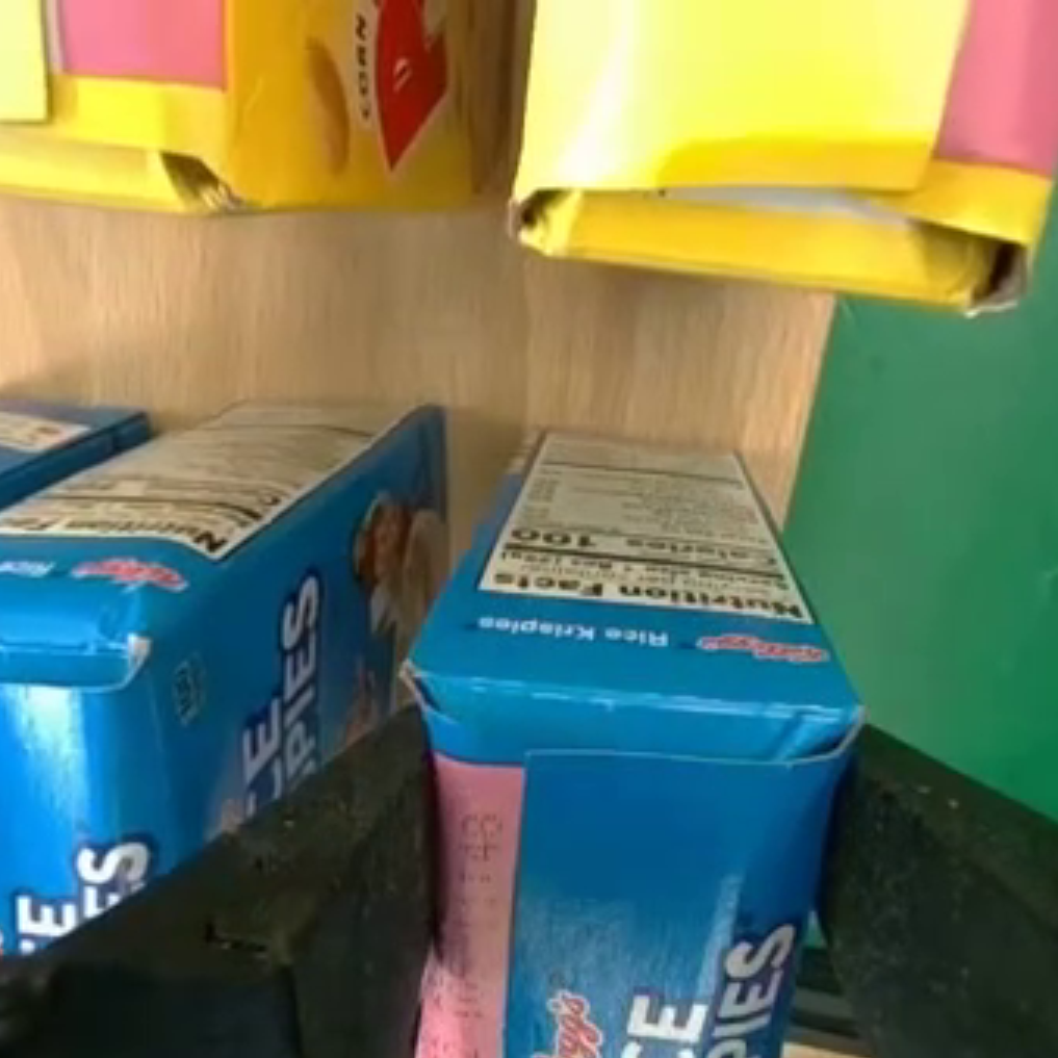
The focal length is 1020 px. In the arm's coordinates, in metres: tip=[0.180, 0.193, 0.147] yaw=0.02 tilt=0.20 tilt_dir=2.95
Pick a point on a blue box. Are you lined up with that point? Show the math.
Blue box: at (619, 719)
Spot straight below the gripper: (623, 747)
Offset right in the image ~ 0.001 m
Offset up in the image ~ 0.013 m
Image right, in the arm's axes = (cos(yaw), sin(yaw)) = (cos(0.02), sin(0.02)) = (1.000, 0.020)
Image up, in the arm's axes = (-sin(yaw), cos(yaw)) = (-0.020, 1.000)
Move = offset right * image right + offset up * image up = 0.001 * (1.000, 0.020) + 0.013 * (-0.020, 1.000) = (0.001, 0.013) m
Goal = tip + move = (0.180, 0.193) + (0.001, 0.013) = (0.181, 0.206) m
Length of the move = sqrt(0.001**2 + 0.013**2) = 0.013 m
Lined up (within 0.02 m)? 0.013 < 0.02, so yes
